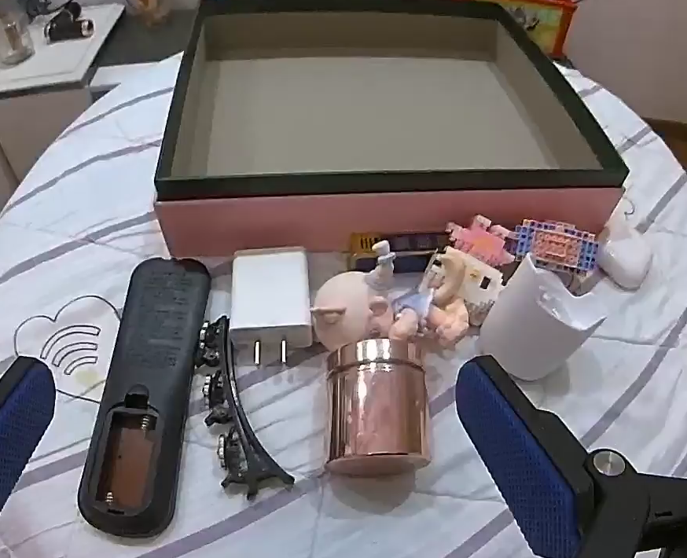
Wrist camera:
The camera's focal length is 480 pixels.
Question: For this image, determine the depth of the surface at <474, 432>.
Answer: Depth: 10.9cm.

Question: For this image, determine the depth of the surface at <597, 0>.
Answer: Depth: 115.2cm.

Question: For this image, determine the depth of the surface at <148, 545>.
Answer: Depth: 17.9cm.

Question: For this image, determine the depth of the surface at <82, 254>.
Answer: Depth: 26.2cm.

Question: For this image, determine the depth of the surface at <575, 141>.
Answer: Depth: 31.3cm.

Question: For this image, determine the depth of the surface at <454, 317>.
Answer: Depth: 22.5cm.

